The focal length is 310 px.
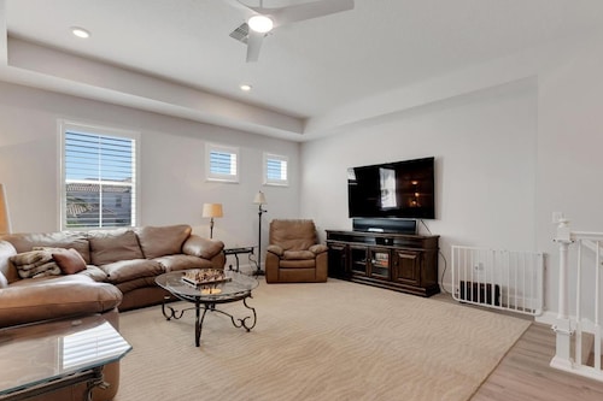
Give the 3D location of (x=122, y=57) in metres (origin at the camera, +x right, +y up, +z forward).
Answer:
(-2.12, 1.69, 3.74)

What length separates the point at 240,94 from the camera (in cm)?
489

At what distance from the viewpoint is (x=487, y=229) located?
4142mm

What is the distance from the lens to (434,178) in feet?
15.3

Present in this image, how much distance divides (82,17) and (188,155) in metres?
2.48

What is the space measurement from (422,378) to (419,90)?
367 cm

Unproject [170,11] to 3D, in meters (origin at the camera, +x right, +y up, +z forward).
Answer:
(-1.17, 1.69, 2.83)

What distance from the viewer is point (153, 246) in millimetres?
4389

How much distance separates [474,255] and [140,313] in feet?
14.2

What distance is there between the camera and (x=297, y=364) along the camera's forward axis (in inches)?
92.8

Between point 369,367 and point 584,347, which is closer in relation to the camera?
point 369,367

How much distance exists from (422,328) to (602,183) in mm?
2207

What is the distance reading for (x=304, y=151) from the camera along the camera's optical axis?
269 inches

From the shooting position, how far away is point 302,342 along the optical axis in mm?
2741

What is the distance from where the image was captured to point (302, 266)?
501 cm

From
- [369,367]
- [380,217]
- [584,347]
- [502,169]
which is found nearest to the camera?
[369,367]

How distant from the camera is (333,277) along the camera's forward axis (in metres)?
5.51

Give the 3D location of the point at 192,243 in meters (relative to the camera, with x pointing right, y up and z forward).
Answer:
(-1.60, -0.65, 4.55)

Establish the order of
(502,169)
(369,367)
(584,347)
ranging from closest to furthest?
(369,367)
(584,347)
(502,169)

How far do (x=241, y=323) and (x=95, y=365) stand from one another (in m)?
1.97

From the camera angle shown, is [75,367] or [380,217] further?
[380,217]

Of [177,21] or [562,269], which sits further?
[177,21]

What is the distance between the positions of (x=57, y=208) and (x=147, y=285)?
1.66m
